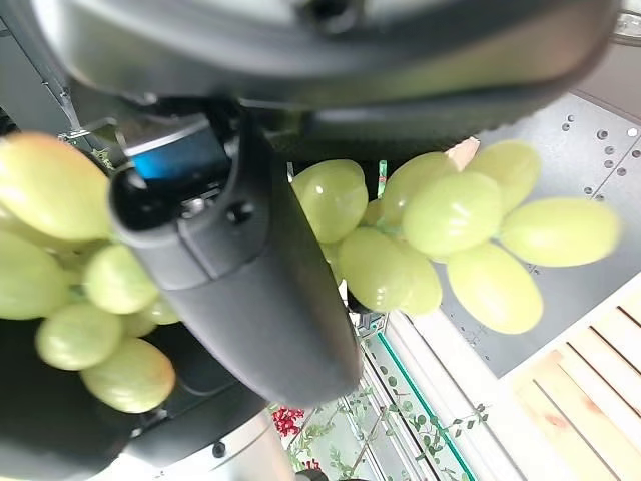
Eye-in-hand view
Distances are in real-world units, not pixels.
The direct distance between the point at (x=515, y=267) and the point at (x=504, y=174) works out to 1.1 inches.
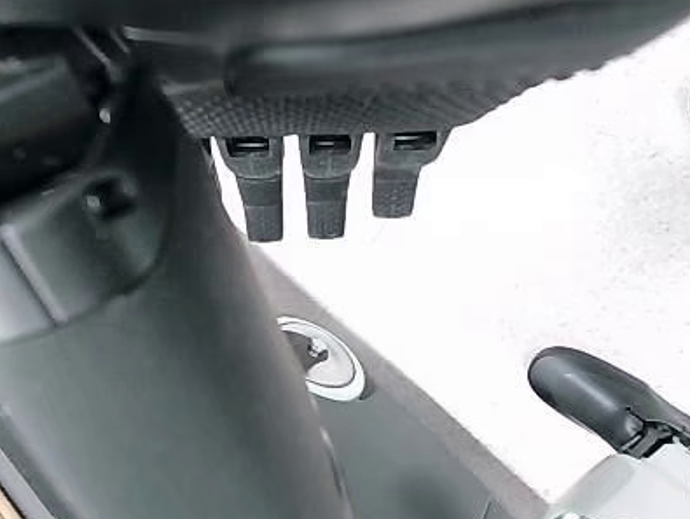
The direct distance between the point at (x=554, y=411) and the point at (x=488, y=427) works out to 2.7 inches.
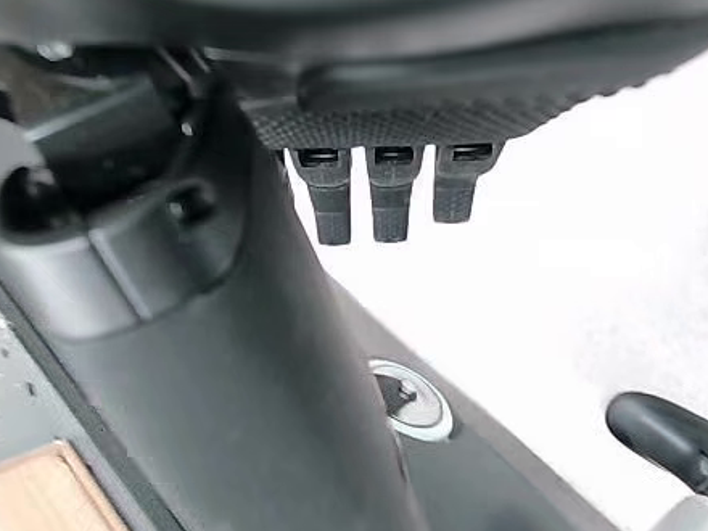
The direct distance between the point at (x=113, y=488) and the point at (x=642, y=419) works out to 20.2 inches.
